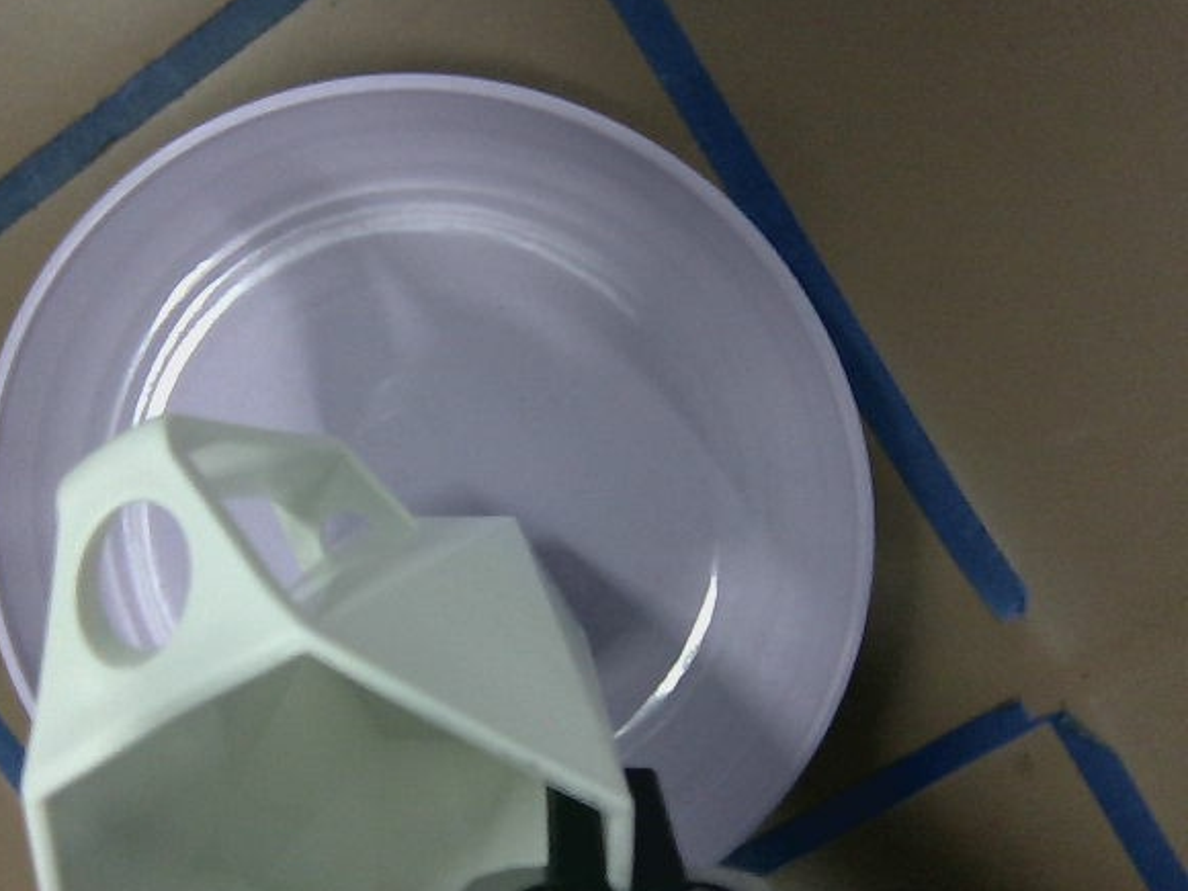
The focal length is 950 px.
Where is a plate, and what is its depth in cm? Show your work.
Position in the image: (554, 330)
Endpoints: (6, 337), (872, 536)
Size in pixels = √((872 - 6)² + (536 - 337)²) = 889 px
Physical size ≈ 20.5 cm
Distance from the camera = focal length × physical size / size in pixels = 950 × 20.5 / 889 = 21.9 cm
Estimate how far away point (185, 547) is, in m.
0.236
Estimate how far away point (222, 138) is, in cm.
21.3
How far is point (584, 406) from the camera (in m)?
0.225
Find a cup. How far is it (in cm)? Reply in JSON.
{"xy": [287, 738], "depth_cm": 18.1}
